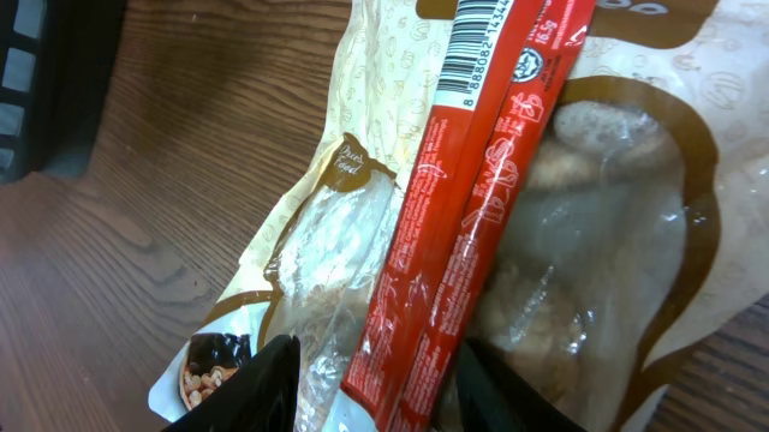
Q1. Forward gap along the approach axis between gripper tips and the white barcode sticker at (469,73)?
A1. 27 millimetres.

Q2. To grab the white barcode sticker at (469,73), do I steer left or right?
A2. Right.

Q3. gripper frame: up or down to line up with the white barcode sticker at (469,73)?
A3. Up.

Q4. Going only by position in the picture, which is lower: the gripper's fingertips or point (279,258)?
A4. The gripper's fingertips.

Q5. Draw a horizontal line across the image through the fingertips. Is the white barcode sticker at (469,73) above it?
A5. Yes.

